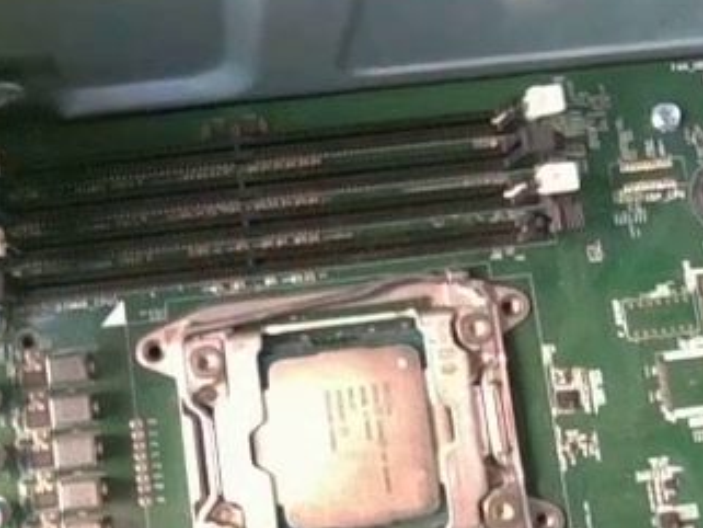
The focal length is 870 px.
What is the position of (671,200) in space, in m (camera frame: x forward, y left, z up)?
(0.246, -0.087, 0.017)

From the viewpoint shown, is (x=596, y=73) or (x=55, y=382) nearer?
(x=55, y=382)

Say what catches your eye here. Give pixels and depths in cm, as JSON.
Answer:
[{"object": "cpu cover", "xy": [340, 423], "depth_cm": 21.5}]

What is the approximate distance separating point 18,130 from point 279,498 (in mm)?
118

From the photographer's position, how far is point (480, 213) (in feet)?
0.78

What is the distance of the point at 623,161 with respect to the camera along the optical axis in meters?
0.25

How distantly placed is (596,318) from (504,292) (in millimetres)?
26

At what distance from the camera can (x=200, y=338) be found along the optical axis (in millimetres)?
219

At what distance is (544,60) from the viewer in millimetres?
241

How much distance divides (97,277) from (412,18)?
0.330 ft

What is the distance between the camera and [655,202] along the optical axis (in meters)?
0.24

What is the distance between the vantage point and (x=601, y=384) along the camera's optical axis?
0.768 feet

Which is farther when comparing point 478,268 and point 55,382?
point 478,268

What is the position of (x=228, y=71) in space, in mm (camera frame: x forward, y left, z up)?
(221, 32, 49)

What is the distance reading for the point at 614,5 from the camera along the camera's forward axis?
0.708 feet

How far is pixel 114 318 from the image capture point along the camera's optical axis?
22.0 cm

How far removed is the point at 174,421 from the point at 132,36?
3.74 inches

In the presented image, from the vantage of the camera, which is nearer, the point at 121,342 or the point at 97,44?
the point at 97,44
